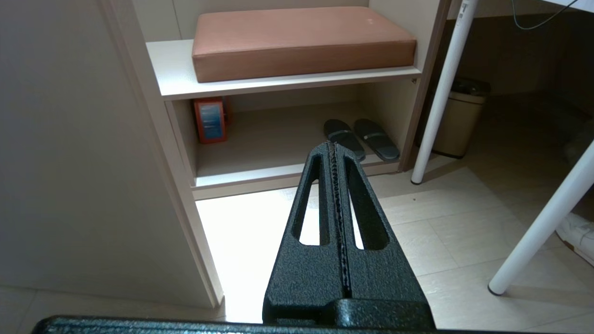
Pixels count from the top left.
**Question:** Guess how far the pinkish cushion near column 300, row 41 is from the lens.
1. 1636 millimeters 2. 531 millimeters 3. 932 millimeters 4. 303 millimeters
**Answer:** 3.

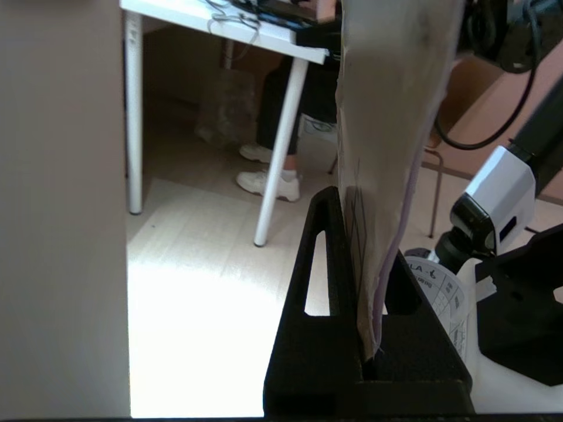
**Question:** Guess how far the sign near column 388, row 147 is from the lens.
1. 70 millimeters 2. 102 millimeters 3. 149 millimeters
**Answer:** 1.

